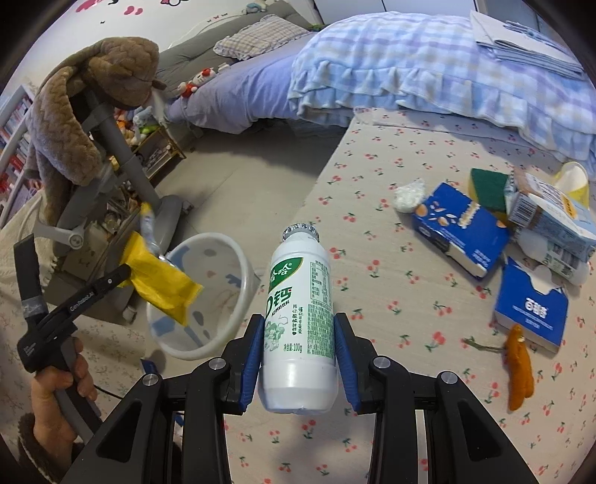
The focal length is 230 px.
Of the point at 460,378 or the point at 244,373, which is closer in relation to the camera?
the point at 244,373

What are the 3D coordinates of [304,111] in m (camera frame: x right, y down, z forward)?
(0.010, -0.341, 0.442)

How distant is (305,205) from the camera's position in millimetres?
277

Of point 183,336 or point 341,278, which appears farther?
point 183,336

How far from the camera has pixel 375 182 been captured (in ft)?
0.842

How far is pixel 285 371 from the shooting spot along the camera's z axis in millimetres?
88

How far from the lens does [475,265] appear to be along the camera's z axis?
0.152m

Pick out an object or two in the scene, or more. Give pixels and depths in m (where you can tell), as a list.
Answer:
- crumpled tissue (408,194): 0.209 m
- milk carton (548,212)
- bin (224,309): 0.466 m
- cherry-print table (391,290): 0.192 m
- orange scrap (520,369)
- green sponge (488,186): 0.169 m

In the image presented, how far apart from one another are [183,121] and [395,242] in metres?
1.576

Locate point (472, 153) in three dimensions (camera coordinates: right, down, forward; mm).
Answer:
(240, -152, 226)

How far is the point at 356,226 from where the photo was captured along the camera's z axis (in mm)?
237

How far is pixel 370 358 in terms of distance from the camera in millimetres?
80

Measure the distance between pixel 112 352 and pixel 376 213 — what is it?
72.8cm

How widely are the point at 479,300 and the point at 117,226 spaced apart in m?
1.788

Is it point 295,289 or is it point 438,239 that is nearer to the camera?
point 295,289

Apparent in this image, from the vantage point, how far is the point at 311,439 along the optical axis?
15.1 cm

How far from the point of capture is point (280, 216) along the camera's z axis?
72.7cm

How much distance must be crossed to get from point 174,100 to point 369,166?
59.52 inches
